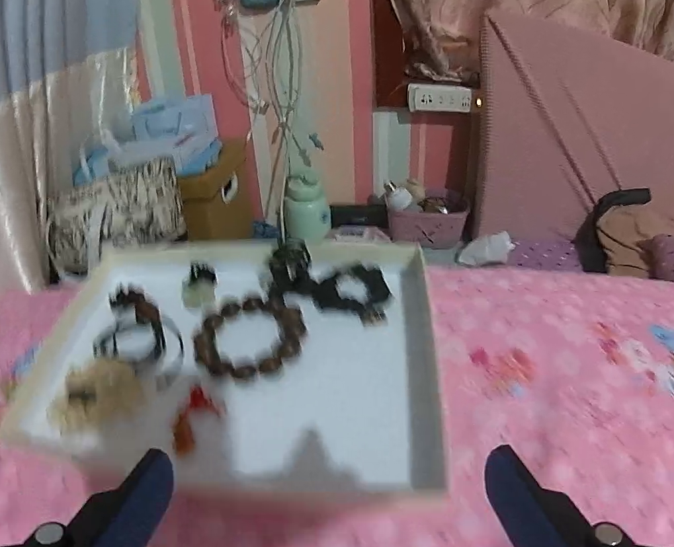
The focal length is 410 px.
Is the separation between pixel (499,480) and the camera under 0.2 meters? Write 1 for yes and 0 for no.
1

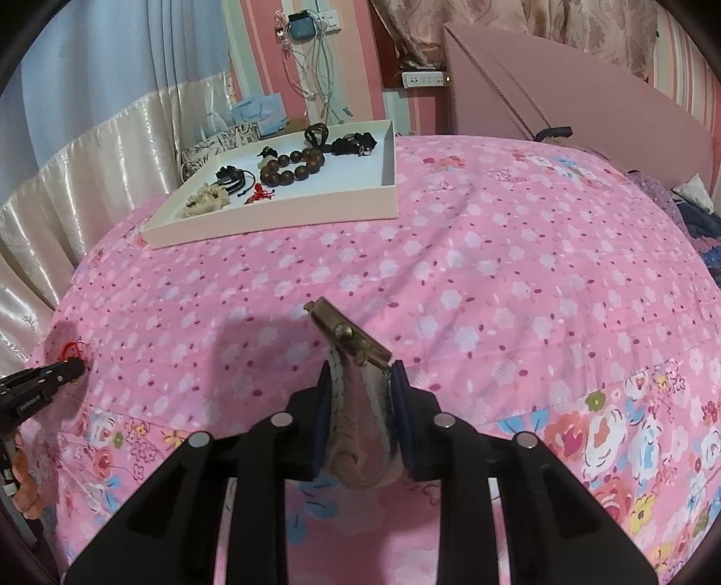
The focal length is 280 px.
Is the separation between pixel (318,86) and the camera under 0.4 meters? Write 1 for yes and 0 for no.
0

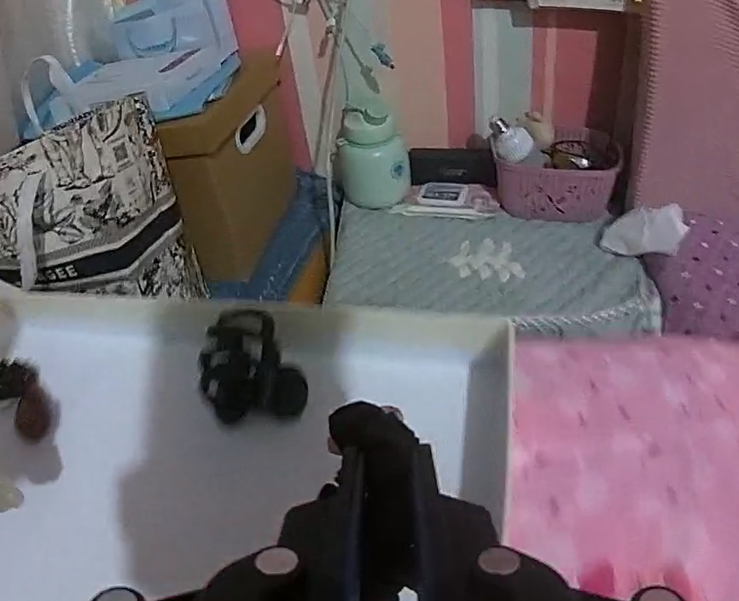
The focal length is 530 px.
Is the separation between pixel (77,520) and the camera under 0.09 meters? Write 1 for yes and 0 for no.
0

